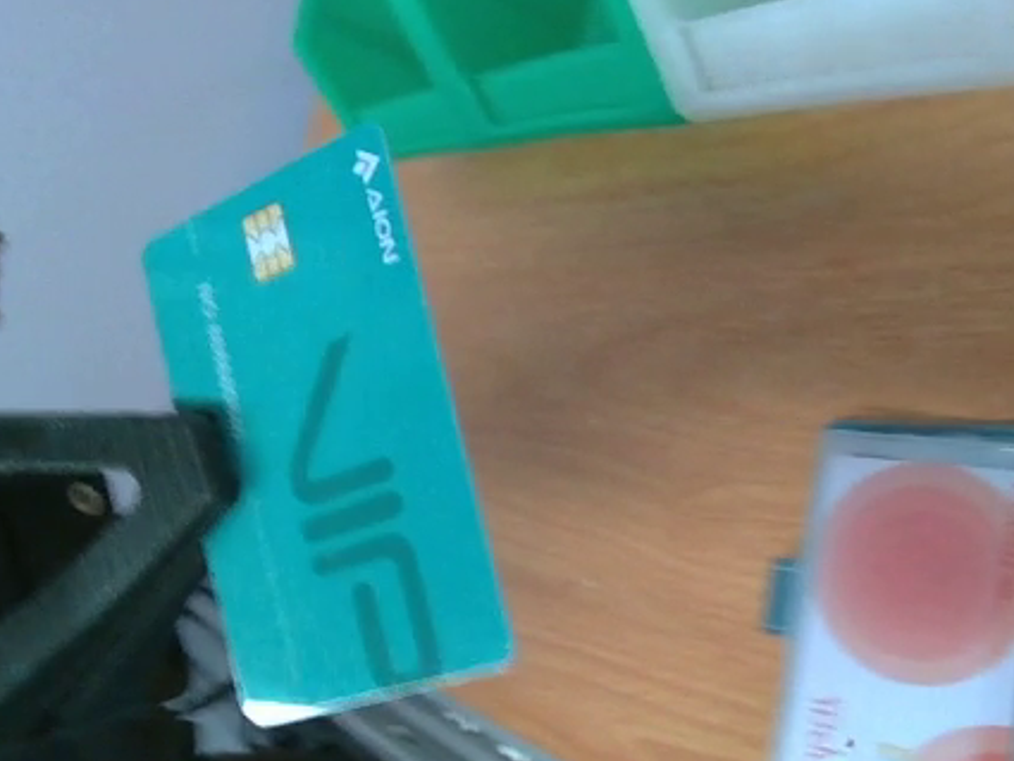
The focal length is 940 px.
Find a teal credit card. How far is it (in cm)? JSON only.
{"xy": [351, 557], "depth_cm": 14.4}
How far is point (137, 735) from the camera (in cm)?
36.8
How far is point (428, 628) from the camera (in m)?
0.138
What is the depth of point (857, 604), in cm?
23.6
